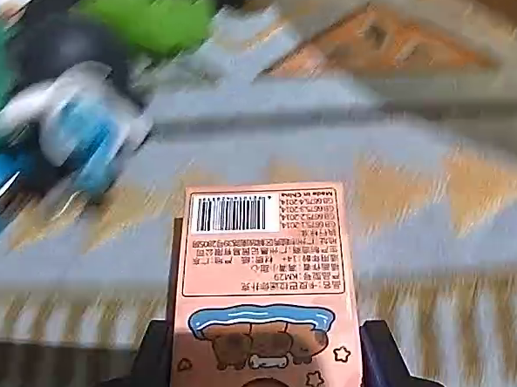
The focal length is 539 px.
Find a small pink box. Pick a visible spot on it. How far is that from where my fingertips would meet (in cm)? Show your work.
Where the fingertips would meet: pixel (265, 345), depth ≈ 12.9 cm
Small pink box: pixel (260, 288), depth ≈ 11.7 cm
Ahead = object depth - fingertip depth = 11.7 - 12.9 = -1.2 cm
Right of the fingertips ≈ -0.1 cm
Down from the fingertips ≈ -1.7 cm
Distance = sqrt(ahead^2 + right^2 + down^2) = sqrt((-1.2)^2 + (-0.1)^2 + (-1.7)^2) = 2.1 cm
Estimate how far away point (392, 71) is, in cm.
18.0
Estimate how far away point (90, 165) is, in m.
0.141
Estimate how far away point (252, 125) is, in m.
0.174
